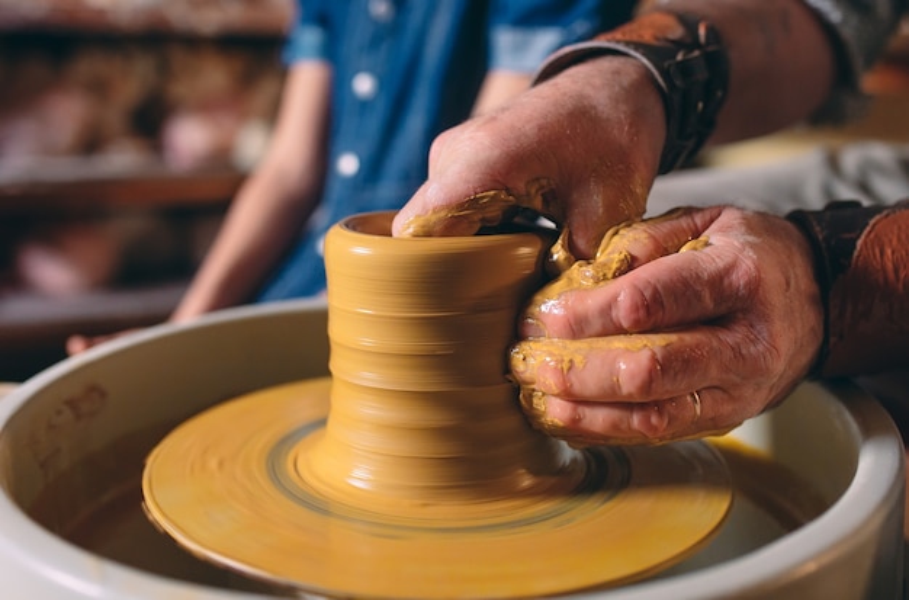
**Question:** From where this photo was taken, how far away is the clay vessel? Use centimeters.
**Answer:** 61.9

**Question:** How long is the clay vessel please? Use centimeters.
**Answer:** 13.0

